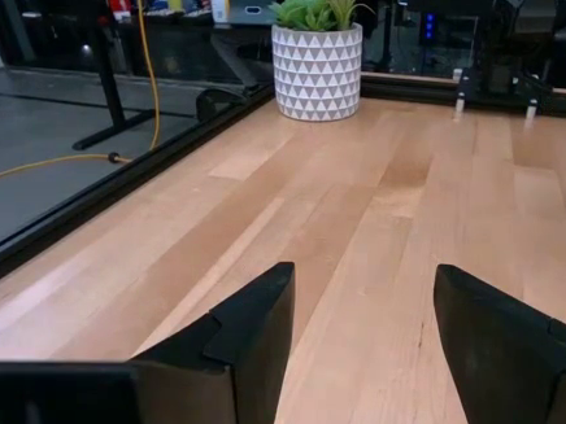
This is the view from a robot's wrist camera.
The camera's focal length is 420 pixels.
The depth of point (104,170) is 231.5 cm.
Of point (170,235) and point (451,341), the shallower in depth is point (451,341).
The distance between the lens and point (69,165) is 239.6 cm.
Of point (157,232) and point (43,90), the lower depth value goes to point (157,232).
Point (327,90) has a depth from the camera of 61.1 cm.
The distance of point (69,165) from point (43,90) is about 170.7 cm.
